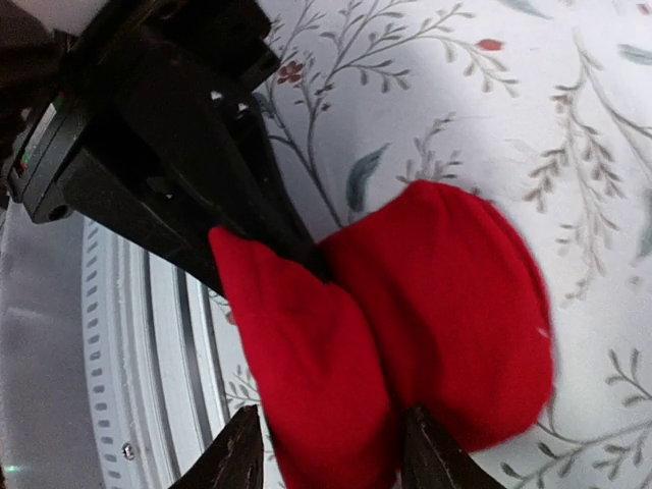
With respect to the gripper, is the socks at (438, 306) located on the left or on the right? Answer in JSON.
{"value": "right"}
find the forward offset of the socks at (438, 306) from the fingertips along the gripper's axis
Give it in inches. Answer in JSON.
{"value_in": 0.8}
